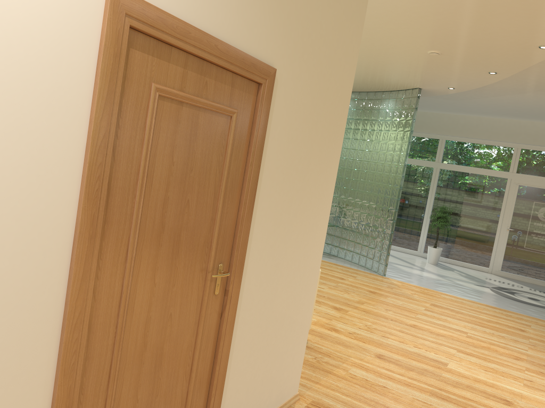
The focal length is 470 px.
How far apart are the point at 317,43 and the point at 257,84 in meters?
0.63

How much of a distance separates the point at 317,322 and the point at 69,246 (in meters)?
4.07

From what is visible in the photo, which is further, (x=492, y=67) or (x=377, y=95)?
(x=377, y=95)

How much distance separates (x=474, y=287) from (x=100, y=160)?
339 inches

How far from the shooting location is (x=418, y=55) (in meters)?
6.14

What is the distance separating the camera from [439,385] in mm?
4082

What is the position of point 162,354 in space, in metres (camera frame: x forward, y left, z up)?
(2.04, 0.48, -0.65)

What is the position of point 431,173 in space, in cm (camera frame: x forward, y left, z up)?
(1151, -389, 75)

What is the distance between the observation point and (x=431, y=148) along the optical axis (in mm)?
11519

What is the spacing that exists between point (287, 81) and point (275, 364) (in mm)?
1751

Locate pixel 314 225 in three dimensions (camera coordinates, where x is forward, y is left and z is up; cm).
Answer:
(312, -28, -14)

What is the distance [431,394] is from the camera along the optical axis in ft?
12.7

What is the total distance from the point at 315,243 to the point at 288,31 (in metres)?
1.40

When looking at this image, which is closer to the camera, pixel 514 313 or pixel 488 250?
pixel 514 313

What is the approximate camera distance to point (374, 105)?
30.0ft

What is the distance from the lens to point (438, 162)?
1140 centimetres

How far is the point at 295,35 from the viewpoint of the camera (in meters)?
2.47

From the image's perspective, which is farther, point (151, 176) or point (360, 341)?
point (360, 341)

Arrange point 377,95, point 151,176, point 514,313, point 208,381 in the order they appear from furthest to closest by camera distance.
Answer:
point 377,95 > point 514,313 > point 208,381 > point 151,176

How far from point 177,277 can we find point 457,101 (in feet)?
29.0

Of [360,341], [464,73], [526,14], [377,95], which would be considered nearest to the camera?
[526,14]

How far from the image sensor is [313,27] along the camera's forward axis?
2.61 meters

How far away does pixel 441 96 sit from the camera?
9276 mm
